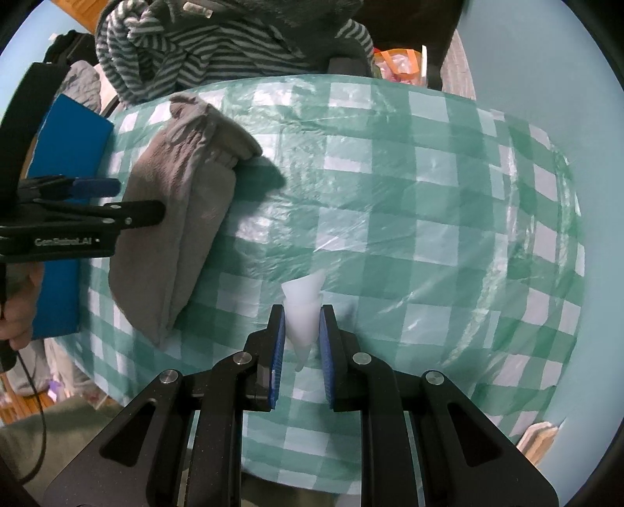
### How far away does the point at 472,271 sit from the point where this was shot?
[a] 40.0 inches
[b] 10.9 inches
[c] 5.7 inches
[d] 20.9 inches
[c] 5.7 inches

### Report the depth value at the orange bag seen at 398,62.
[a] 20.2 inches
[b] 5.8 inches
[c] 10.8 inches
[d] 37.8 inches
[a] 20.2 inches

### Report the depth value at the point at 145,362.
[a] 7.5 inches
[b] 4.1 inches
[a] 7.5 inches

